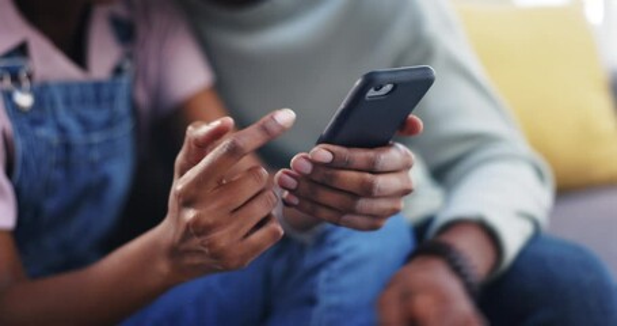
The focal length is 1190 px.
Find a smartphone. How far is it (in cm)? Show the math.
Position in the image: (377, 106)
Edges: (317, 143), (430, 67)
Apparent size = √((430 - 317)² + (143 - 67)²) = 136 px
True size ≈ 11.3 cm
Distance from the camera = focal length · true size / apparent size = 1190 · 11.3 / 136 = 98.9 cm
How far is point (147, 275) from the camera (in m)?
1.05
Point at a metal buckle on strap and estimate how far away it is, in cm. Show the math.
Position in the image: (23, 93)
Edges: (23, 69), (23, 110)
Apparent size = 110 - 69 = 41 px
True size ≈ 3.9 cm
Distance from the camera = focal length · true size / apparent size = 1190 · 3.9 / 41 = 113.2 cm
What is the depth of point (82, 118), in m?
1.21
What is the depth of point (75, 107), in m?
1.20
